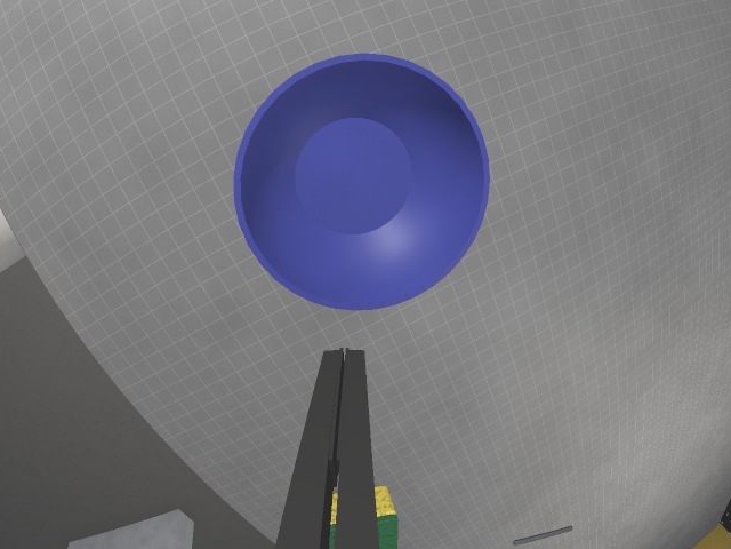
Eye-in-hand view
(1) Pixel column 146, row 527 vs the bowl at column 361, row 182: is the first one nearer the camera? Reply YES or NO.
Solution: NO
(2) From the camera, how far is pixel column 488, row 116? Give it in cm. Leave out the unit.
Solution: 21.2
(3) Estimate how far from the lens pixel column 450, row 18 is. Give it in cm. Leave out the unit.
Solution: 18.9
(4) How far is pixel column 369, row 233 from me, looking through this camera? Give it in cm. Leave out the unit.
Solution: 21.7
